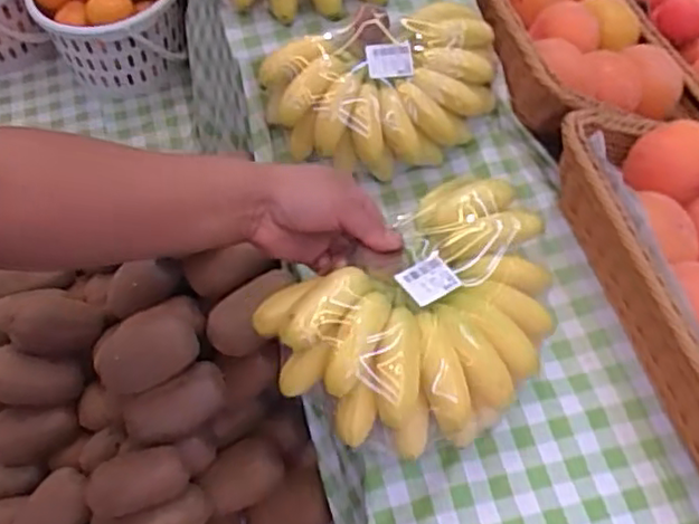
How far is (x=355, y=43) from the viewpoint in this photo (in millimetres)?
585

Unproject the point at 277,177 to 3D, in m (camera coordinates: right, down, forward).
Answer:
(-0.049, -0.058, 0.491)

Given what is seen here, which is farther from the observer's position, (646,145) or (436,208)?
(646,145)

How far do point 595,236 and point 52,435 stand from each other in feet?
1.62

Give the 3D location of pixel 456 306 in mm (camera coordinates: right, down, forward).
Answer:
(71, 30, 500)

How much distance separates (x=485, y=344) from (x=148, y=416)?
0.28 metres

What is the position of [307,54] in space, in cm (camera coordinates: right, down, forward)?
(-3.5, -16.8, 58.6)

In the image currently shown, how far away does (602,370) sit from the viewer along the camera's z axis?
1.840ft

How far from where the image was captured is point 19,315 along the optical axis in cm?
61.7

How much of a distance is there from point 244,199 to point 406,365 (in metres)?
0.15

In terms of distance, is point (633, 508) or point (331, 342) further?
point (633, 508)

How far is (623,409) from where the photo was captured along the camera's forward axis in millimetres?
546

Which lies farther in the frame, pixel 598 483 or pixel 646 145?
pixel 646 145

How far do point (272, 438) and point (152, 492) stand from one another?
0.413 feet

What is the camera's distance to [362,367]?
463 mm

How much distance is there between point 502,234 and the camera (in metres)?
0.52

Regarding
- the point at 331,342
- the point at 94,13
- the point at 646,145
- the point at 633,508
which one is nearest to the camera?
the point at 331,342

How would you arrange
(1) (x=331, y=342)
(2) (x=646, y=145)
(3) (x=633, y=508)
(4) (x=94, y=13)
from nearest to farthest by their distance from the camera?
(1) (x=331, y=342), (3) (x=633, y=508), (2) (x=646, y=145), (4) (x=94, y=13)

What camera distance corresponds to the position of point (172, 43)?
0.76 meters

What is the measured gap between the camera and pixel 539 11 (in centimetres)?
70.1

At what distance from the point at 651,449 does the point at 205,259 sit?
1.186 feet

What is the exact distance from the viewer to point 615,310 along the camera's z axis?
0.57m

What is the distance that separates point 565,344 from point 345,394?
20.2 cm
